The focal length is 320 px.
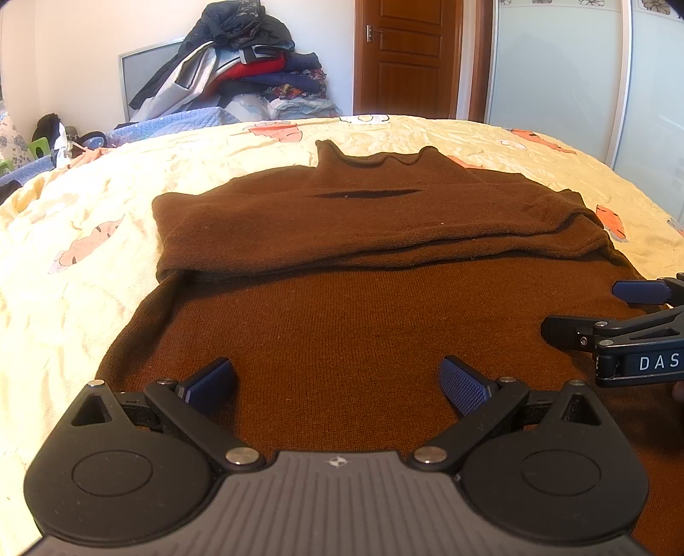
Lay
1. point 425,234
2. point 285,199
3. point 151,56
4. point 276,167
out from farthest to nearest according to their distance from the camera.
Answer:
point 151,56 > point 276,167 > point 285,199 > point 425,234

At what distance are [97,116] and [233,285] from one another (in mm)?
2742

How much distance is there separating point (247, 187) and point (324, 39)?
224.2 centimetres

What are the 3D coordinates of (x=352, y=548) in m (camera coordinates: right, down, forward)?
(0.002, 0.040, 0.037)

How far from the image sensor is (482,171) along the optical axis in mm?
348

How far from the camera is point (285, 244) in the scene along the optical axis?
0.663ft

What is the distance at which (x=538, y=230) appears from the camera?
0.234m

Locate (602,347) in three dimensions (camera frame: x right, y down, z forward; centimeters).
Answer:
(12.3, 2.9, 10.8)

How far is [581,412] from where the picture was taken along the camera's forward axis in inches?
2.71

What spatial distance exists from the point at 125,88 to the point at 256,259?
8.447ft

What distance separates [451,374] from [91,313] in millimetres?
219

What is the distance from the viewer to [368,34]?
5.927 feet

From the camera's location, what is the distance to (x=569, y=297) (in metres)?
0.179

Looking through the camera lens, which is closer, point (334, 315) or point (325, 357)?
point (325, 357)

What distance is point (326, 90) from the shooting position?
80.24 inches

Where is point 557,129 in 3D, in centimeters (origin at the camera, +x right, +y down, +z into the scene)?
(81.3, -57.4, 86.9)

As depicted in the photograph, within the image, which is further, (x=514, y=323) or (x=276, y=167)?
(x=276, y=167)

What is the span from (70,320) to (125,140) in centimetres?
82.6

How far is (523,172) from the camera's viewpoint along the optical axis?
1.241 ft

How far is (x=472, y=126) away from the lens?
0.606 metres

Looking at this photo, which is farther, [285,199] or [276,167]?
[276,167]

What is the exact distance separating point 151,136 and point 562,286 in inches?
36.33

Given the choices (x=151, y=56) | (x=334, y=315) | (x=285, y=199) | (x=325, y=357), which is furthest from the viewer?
(x=151, y=56)
